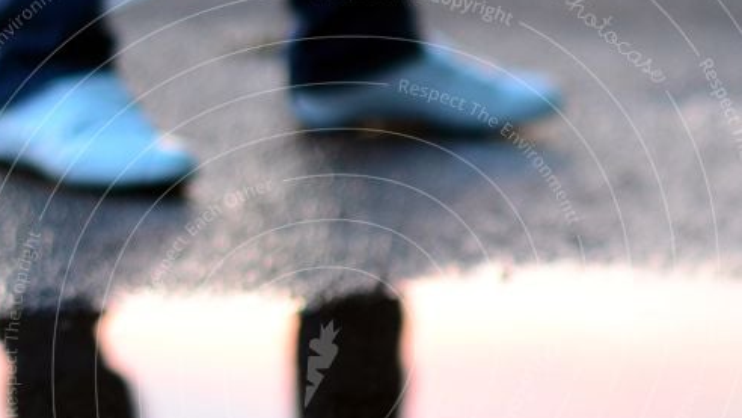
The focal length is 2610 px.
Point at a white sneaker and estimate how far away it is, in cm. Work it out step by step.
Location: (429, 97)
Opposite edges: (293, 103), (558, 94)
Apparent size = sqrt((558 - 293)**2 + (103 - 94)**2) = 265 px
Real size ~ 24.2 cm
Depth = focal length * real size / apparent size = 2610 * 24.2 / 265 = 238.3 cm
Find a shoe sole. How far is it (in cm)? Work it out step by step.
Location: (418, 124)
Opposite edges: (297, 124), (557, 112)
Apparent size = sqrt((557 - 297)**2 + (124 - 112)**2) = 260 px
Real size ~ 23.2 cm
Depth = focal length * real size / apparent size = 2610 * 23.2 / 260 = 232.9 cm
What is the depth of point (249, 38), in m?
2.52
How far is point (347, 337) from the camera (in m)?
1.93
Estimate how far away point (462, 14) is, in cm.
261.7
